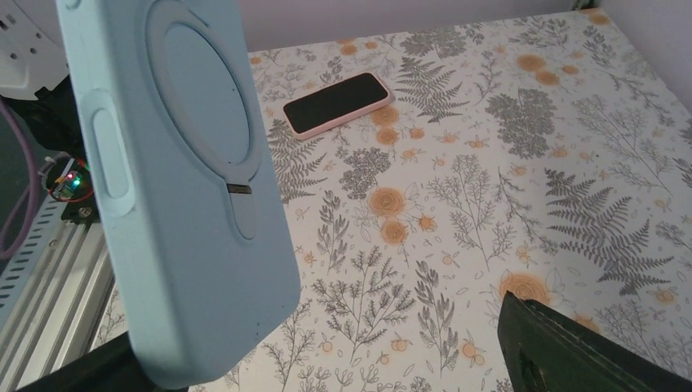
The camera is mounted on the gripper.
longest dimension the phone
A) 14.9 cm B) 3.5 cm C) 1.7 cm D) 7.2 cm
A) 14.9 cm
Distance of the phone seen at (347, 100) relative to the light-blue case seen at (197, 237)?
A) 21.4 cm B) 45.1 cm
B) 45.1 cm
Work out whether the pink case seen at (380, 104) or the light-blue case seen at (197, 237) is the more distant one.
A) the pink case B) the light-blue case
A) the pink case
